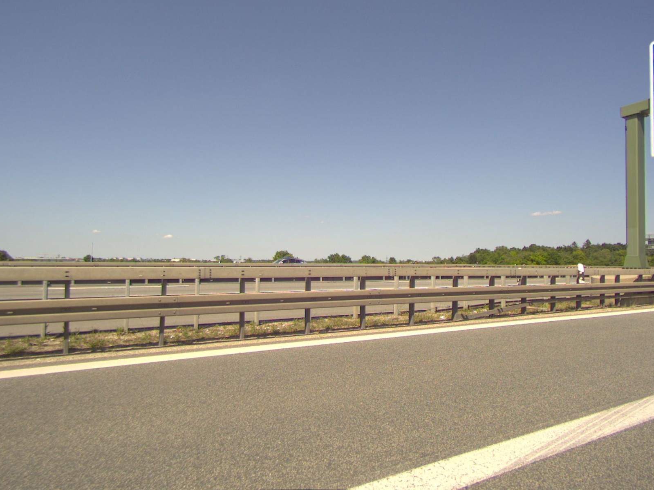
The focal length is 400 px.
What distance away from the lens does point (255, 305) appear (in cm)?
694

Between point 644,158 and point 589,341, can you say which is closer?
point 589,341

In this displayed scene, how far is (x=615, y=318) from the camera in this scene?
9766mm

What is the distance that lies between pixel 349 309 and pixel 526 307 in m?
5.20

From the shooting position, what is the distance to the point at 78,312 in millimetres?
5544

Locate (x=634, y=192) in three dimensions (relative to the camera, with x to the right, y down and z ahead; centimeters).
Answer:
(1161, -189, 1585)

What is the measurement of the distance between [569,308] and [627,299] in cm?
481

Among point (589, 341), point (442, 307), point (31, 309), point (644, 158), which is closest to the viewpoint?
point (31, 309)

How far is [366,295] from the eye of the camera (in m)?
8.18

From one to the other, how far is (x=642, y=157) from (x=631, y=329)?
10083 mm

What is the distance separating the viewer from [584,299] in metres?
14.6

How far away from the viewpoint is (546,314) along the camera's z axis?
32.9 ft

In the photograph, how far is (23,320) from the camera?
5194mm

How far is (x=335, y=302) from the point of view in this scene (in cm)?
769

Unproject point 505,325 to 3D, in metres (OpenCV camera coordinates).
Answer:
(3.63, 1.58, 8.42)

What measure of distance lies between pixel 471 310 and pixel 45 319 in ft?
33.2

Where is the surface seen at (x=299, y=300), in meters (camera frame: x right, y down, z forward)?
(-0.51, 0.99, 7.40)

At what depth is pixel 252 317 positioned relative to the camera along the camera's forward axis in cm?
881

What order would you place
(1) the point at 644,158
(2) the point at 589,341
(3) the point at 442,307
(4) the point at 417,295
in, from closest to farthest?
(2) the point at 589,341 → (4) the point at 417,295 → (3) the point at 442,307 → (1) the point at 644,158

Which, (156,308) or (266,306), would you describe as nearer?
(156,308)

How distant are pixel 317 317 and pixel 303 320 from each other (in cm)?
54

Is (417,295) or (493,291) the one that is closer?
(417,295)

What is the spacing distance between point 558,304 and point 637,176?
6756 mm
